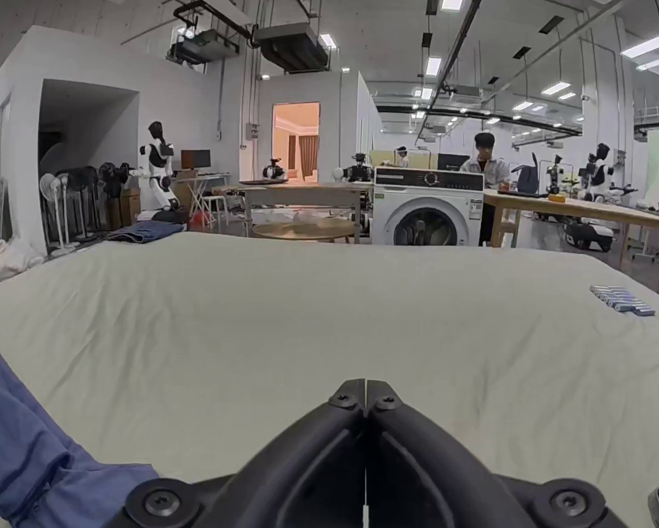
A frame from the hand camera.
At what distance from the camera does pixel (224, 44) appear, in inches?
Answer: Around 184.5 in.
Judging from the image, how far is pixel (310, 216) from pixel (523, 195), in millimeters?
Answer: Around 1521 mm.
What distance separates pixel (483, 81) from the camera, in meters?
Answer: Around 7.086 m.
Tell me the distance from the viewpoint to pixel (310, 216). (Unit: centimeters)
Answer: Around 223.7 cm.
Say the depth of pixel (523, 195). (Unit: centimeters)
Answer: Around 152.2 cm.
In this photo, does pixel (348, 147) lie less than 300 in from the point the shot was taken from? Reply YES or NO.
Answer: YES.
